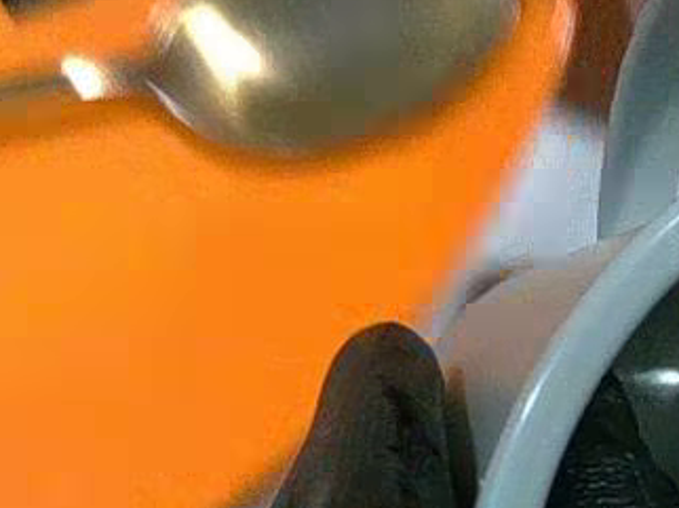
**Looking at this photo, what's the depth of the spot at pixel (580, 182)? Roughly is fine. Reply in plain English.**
Seen from the camera, the spot at pixel (580, 182) lies at a depth of 15 centimetres.

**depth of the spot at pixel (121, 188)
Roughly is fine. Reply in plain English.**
The range from the camera to the spot at pixel (121, 188) is 15 centimetres.

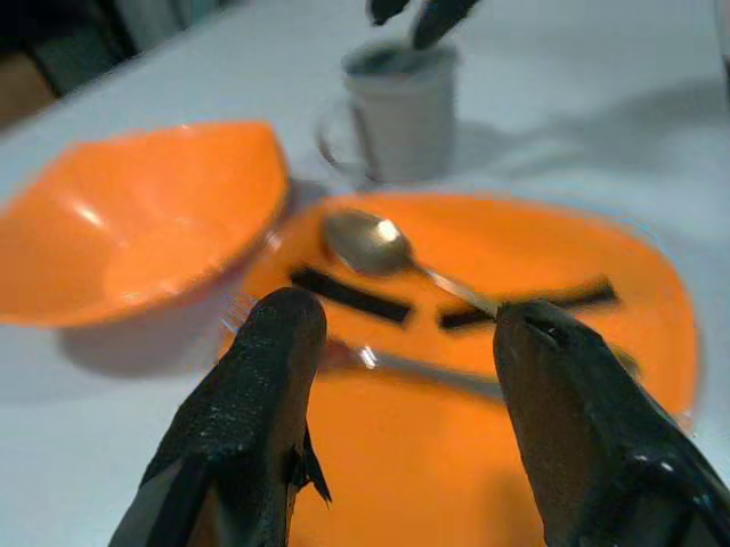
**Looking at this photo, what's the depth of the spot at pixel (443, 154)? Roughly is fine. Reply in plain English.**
Seen from the camera, the spot at pixel (443, 154) lies at a depth of 33 centimetres.

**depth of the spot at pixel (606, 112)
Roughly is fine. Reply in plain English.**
The range from the camera to the spot at pixel (606, 112) is 37 centimetres.

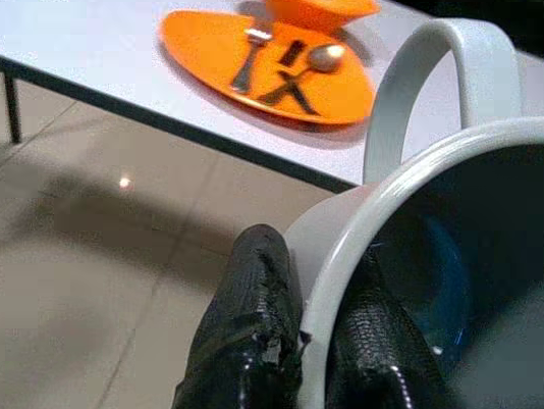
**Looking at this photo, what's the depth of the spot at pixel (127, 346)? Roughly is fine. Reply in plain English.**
Seen from the camera, the spot at pixel (127, 346) lies at a depth of 88 centimetres.

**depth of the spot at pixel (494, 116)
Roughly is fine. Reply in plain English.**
The range from the camera to the spot at pixel (494, 116) is 8 centimetres.

